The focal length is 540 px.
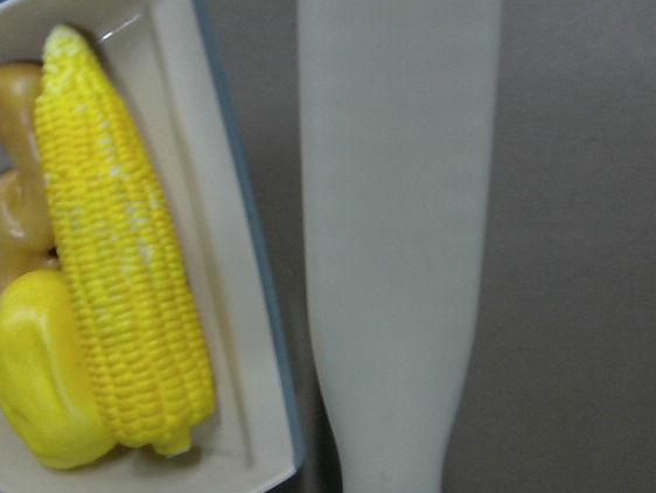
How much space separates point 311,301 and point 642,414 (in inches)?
8.71

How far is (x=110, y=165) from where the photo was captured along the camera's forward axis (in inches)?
9.90

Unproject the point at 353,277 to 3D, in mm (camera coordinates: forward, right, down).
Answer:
(109, 5, 6)

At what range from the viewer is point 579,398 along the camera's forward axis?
0.262 m

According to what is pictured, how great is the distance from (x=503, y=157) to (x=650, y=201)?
7.1cm

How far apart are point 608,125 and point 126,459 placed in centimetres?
29.7

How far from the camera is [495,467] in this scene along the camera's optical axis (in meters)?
0.274

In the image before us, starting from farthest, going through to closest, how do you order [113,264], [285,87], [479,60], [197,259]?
1. [285,87]
2. [197,259]
3. [113,264]
4. [479,60]

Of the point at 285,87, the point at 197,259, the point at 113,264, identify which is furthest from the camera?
the point at 285,87

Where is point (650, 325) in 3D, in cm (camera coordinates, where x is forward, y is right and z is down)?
(25.4, 15.4, 3.8)

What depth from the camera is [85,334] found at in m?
0.255

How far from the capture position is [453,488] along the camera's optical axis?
0.917 ft

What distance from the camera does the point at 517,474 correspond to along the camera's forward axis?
0.270 metres

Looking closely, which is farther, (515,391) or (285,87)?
(285,87)

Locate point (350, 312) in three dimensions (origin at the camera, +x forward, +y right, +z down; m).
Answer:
(0.110, 0.005, 0.014)

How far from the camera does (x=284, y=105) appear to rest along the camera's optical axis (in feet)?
0.974

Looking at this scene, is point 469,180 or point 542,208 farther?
point 542,208

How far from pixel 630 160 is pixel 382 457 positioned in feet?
0.700

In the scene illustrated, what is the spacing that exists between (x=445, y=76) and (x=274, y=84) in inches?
8.32

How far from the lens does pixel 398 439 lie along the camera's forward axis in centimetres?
11.1

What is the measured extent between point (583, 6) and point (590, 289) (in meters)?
0.137

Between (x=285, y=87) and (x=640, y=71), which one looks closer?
(x=640, y=71)

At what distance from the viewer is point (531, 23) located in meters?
0.267
